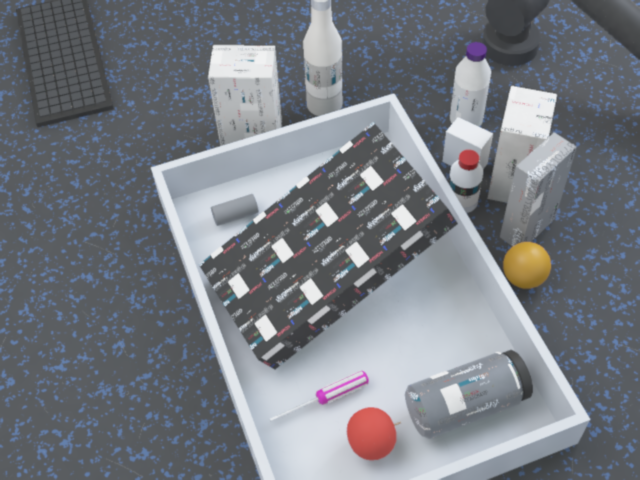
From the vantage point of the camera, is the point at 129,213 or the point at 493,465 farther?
the point at 129,213

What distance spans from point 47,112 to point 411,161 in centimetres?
61.5

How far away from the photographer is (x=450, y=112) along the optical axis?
153.2 centimetres

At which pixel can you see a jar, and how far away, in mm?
(468, 393), 1157 mm

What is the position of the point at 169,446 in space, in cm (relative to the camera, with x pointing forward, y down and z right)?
(120.5, 27.2, -19.8)

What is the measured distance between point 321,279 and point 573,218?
433mm

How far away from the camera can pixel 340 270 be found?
1215 millimetres

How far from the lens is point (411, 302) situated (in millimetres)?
1318

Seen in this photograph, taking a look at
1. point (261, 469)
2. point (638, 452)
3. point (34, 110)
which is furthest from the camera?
point (34, 110)

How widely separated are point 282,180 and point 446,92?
0.333m

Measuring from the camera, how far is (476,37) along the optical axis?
1634mm

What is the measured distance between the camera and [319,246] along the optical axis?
1.241 meters

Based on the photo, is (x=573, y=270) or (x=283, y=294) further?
(x=573, y=270)

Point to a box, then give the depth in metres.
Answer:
[325,246], 1.237 metres

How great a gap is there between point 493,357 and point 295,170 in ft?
1.523

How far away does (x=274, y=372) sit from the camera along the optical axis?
1.260m

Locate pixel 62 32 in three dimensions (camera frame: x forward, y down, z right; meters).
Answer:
(1.648, -0.373, -0.463)

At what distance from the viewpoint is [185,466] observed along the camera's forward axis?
1189 millimetres

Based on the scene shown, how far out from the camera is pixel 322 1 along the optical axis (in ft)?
4.446
